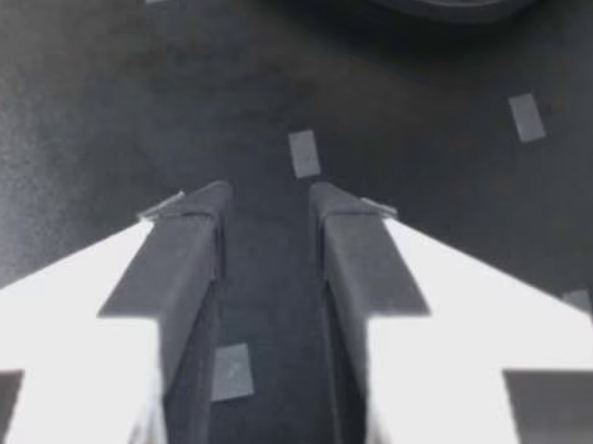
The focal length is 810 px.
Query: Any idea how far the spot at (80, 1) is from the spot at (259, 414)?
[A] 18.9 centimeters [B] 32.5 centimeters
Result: [A]
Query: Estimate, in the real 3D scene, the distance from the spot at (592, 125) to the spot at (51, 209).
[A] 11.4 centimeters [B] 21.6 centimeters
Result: [B]
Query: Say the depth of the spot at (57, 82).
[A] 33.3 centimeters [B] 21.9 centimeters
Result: [A]
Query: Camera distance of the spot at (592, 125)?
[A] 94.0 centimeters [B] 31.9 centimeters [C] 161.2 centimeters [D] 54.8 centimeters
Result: [B]
